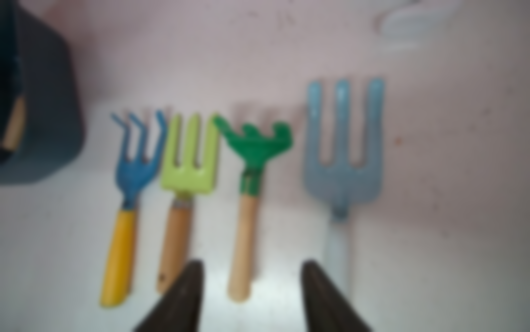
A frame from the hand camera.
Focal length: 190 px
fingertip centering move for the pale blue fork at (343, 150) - right 7.9 cm, up 2.3 cm
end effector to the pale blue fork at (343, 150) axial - 9.8 cm
